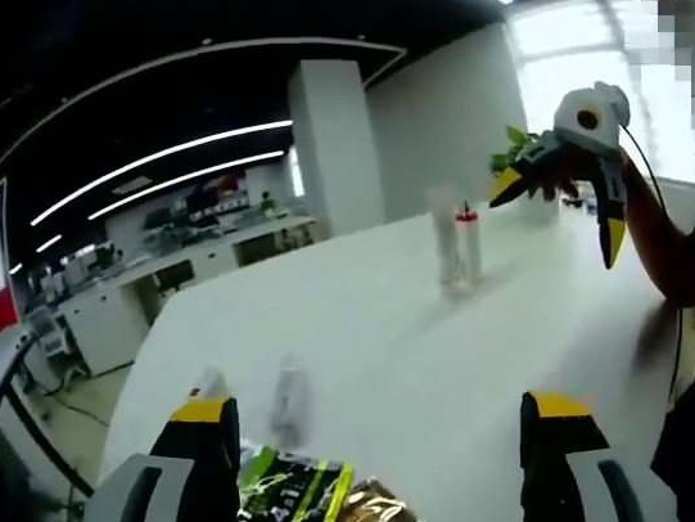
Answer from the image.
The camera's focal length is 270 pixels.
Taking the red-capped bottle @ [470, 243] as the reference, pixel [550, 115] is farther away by one hundred twenty centimetres.
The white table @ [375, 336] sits thirty-nine centimetres from the camera.
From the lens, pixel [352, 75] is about two hundred sixty-nine centimetres away.
